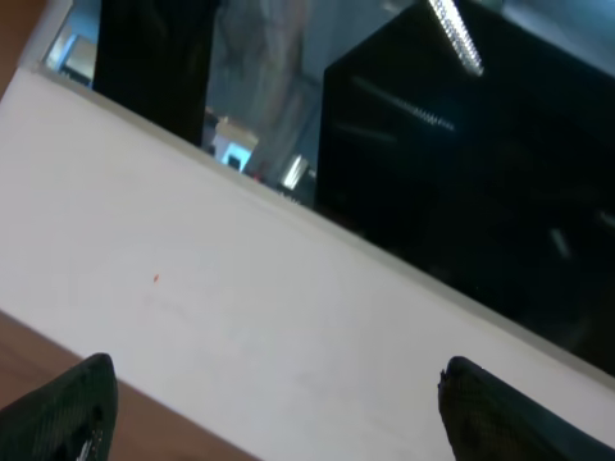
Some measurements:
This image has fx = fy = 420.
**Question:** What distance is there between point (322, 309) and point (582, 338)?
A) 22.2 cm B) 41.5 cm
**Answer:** B)

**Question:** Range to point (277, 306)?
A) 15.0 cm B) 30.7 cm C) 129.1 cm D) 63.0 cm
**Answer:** D)

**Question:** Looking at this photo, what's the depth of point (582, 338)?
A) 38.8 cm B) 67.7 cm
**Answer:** B)

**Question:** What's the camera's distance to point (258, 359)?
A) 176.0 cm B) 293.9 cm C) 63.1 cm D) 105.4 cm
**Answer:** C)

